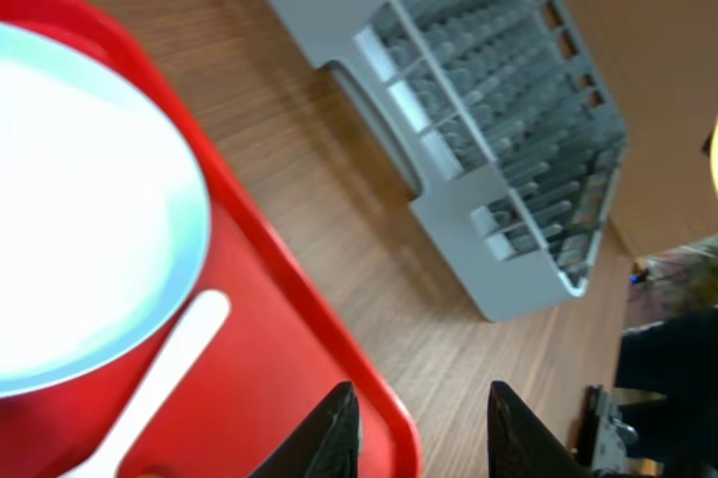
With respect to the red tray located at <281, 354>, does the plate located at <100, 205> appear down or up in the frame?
up

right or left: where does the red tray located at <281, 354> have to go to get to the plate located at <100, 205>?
left

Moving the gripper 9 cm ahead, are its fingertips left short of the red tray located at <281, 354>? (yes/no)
Yes.

